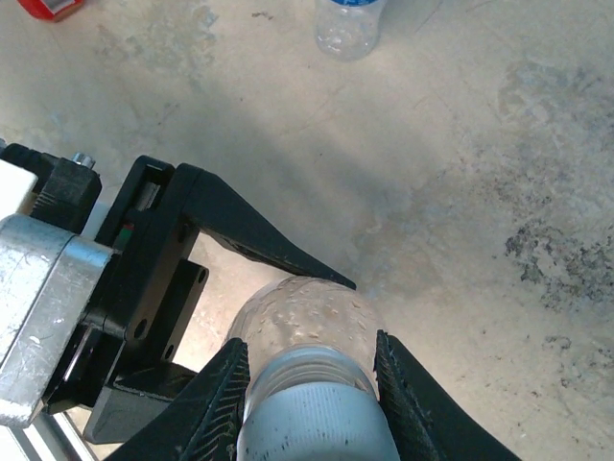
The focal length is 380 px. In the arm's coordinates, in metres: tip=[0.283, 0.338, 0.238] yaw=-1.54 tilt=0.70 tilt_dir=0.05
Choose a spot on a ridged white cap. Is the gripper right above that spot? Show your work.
Ridged white cap: pixel (322, 422)
Spot straight below the gripper: (312, 356)
Error right in the image ≈ 0.003 m
Error up in the image ≈ -0.010 m
Image right, in the arm's axes = (cos(yaw), sin(yaw)) = (cos(-1.54), sin(-1.54)) = (0.031, -1.000)
Image up, in the arm's axes = (-sin(yaw), cos(yaw)) = (1.000, 0.031)
Move = error right · image right + error up · image up = 0.003 · (0.031, -1.000) + (-0.010) · (1.000, 0.031) = (-0.010, -0.003) m
Goal = tip + move = (0.283, 0.338) + (-0.010, -0.003) = (0.273, 0.335) m
Length of the move = √((-0.010)² + (-0.003)²) = 0.010 m
Lined up (within 0.02 m)? 0.010 < 0.02, so yes
